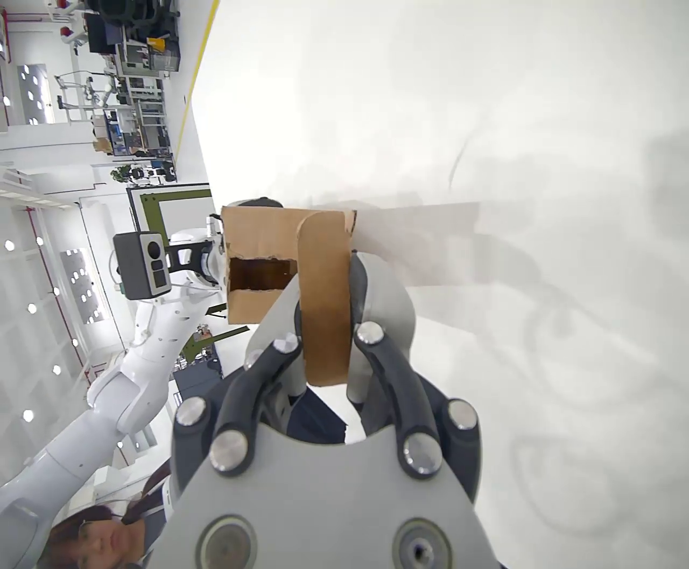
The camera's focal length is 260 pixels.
1. The spot at (229, 55) is how far from the camera? (Unit: centimeters) Tell me briefly.
35.4 centimetres or so.
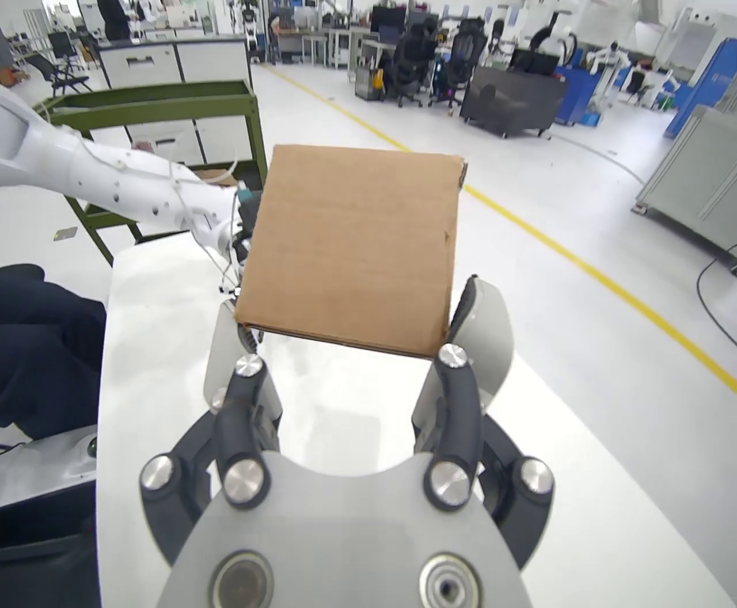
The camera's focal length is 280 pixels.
2. The spot at (639, 130) is how far from the camera? (Unit: centimeters) Tell me briefly.
331.4 centimetres or so.
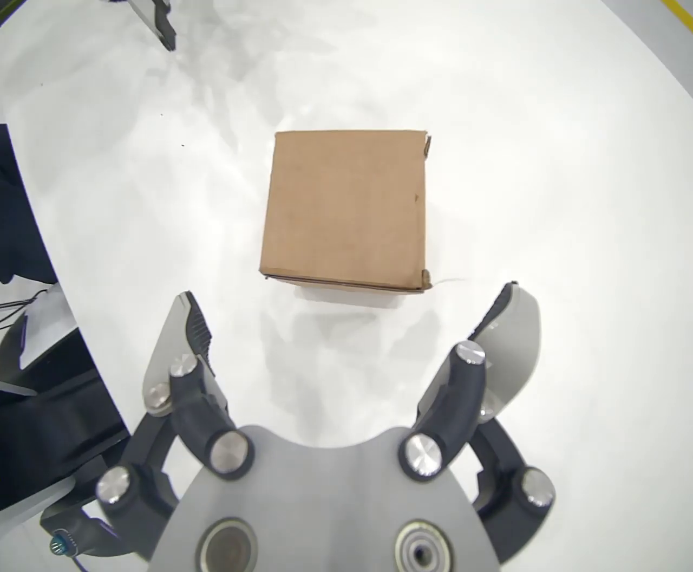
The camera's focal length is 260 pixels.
3. The spot at (538, 276) is how far from the camera? (Unit: centimeters) Tell me briefly.
20.1 centimetres or so.
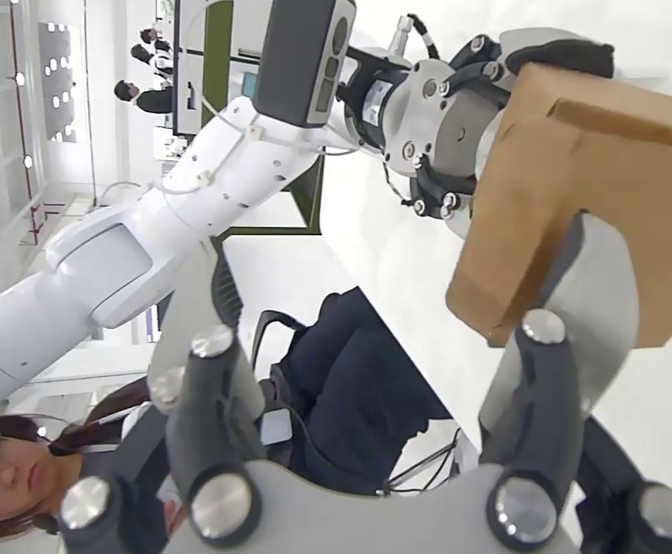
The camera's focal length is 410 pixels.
4. The spot at (281, 363) is how far from the camera? (Unit: centimeters) Tell me briefly.
98.6 centimetres or so.
